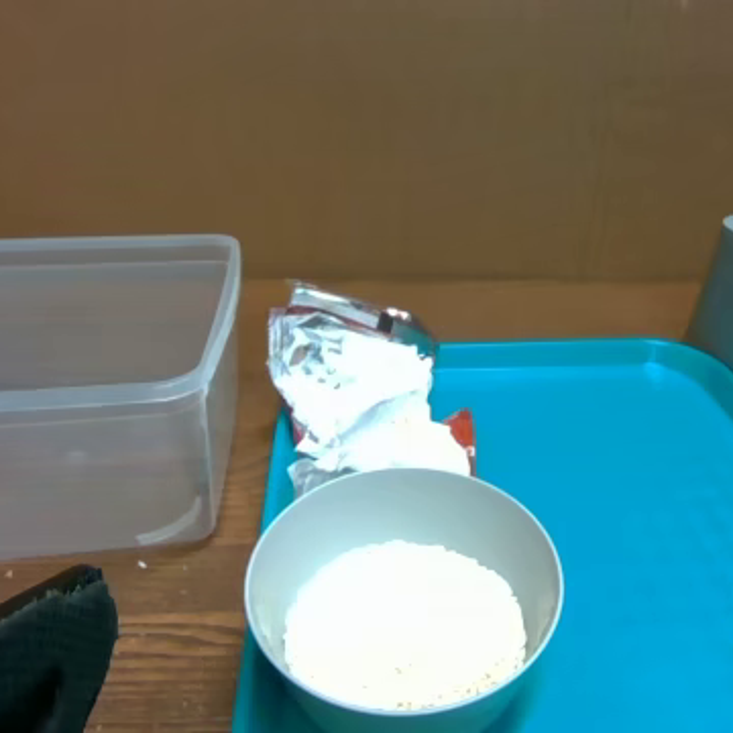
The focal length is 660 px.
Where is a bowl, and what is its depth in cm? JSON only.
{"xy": [416, 505], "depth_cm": 30.3}
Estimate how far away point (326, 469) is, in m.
0.303
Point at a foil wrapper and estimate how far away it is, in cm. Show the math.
Position in the image: (353, 349)
Edge pixels: (280, 391), (429, 372)
Span in the image = sqrt((429 - 280)^2 + (391 - 372)^2) = 150 px
Physical span: about 8.6 cm
Distance from the camera = focal length * physical span / span in the image = 660 * 8.6 / 150 = 37.8 cm
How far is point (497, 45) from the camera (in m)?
0.532
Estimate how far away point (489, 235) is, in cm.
60.9
